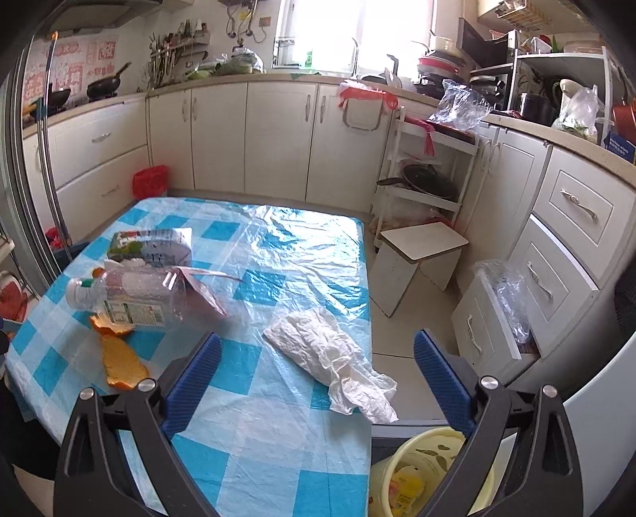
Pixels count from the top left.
depth to the spot at column 139, row 244 - 0.247 metres.
the spot at column 400, row 75 depth (from camera) - 1.164 metres.
relative depth the spot at column 511, row 336 wrt the spot at column 327, row 299 - 0.129 metres.
